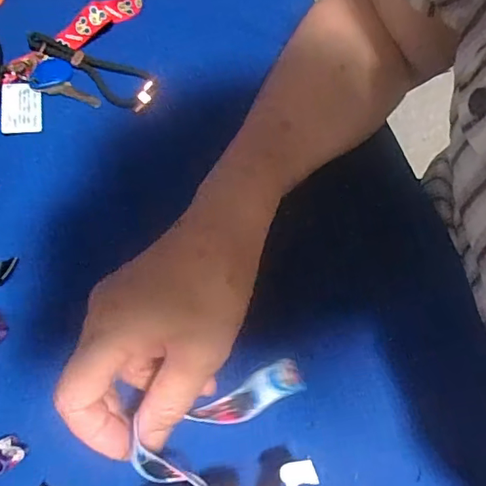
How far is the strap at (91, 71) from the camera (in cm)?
42.0
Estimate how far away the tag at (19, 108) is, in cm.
40.7
